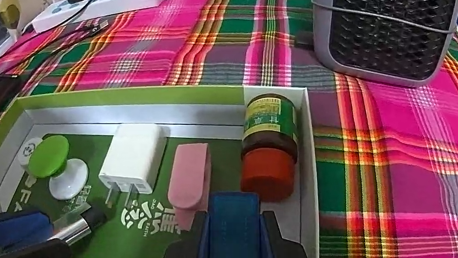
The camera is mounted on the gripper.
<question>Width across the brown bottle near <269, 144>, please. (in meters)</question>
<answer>It measures about 0.029 meters.</answer>
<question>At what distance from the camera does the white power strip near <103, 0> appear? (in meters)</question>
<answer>Approximately 0.336 meters.</answer>
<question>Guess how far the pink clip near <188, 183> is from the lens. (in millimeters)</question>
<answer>135 millimeters from the camera.</answer>
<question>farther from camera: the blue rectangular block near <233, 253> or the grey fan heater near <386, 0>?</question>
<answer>The grey fan heater, by depth.</answer>
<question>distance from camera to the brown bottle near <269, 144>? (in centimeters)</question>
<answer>About 13.8 centimeters from the camera.</answer>
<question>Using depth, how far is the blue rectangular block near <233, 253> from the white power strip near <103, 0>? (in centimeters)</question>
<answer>Best guess: 39.8 centimeters.</answer>
